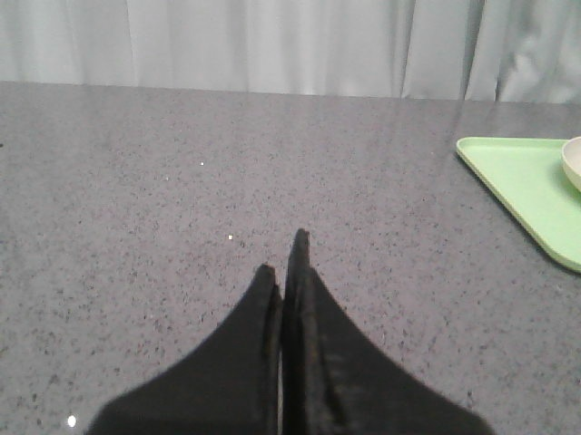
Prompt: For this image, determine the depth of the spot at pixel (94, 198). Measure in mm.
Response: about 426 mm

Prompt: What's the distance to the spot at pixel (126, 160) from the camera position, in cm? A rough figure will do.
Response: about 50 cm

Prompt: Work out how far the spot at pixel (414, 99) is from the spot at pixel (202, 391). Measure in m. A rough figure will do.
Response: about 0.76 m

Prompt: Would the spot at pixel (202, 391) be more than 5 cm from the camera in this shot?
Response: yes

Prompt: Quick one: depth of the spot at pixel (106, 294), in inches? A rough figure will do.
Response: about 12 in

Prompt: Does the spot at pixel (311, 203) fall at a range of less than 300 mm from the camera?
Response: no

